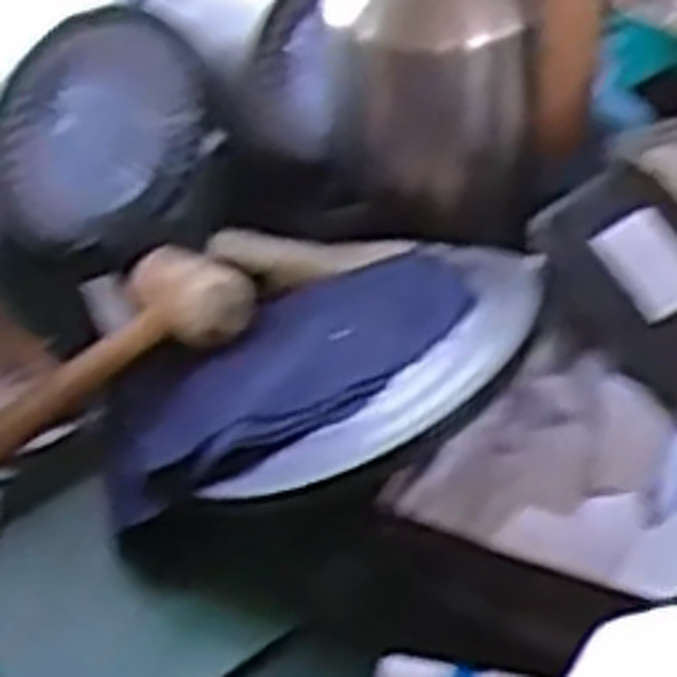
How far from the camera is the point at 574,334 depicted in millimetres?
782

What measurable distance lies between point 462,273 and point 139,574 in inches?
8.50

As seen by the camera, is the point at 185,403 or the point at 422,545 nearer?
the point at 422,545

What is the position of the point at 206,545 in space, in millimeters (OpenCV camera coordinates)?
(-60, 94, 697)

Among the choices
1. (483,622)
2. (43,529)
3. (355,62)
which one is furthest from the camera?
(355,62)

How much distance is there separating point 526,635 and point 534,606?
0.015 metres

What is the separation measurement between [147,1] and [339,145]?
0.484 feet

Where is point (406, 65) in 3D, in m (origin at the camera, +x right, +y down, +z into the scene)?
(0.038, -0.153, 0.862)

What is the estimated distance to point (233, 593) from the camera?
2.268 ft

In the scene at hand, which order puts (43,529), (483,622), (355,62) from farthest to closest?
(355,62) > (43,529) > (483,622)

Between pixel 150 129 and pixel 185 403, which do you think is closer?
pixel 185 403

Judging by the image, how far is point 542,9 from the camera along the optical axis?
90.2 cm

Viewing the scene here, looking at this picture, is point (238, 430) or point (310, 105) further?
point (310, 105)

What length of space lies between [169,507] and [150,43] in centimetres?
32.3

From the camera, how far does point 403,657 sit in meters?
0.654

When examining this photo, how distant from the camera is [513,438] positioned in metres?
0.726

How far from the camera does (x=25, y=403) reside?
31.05 inches

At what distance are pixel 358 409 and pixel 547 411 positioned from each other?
0.094 m

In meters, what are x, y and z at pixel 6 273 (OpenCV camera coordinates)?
(-0.187, -0.037, 0.864)

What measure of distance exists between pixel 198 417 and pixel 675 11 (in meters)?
0.452

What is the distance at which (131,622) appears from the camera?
0.700m

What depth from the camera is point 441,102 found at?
861 mm

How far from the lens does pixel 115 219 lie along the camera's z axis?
0.931 m
